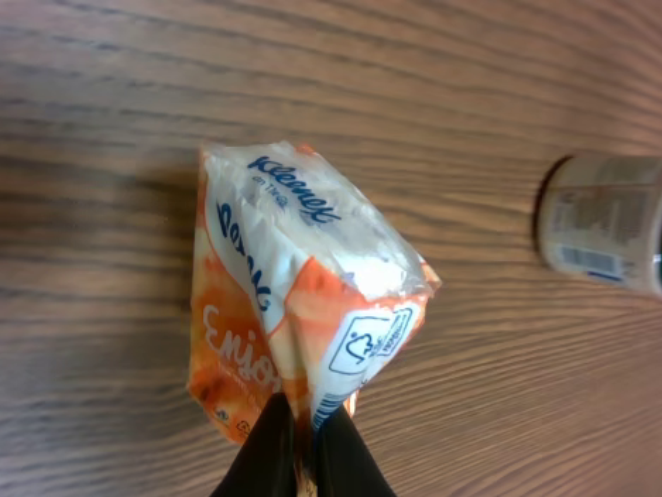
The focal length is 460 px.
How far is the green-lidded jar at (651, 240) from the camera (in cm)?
21.6
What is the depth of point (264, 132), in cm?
15.4
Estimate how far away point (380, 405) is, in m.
0.211
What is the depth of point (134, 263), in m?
0.139
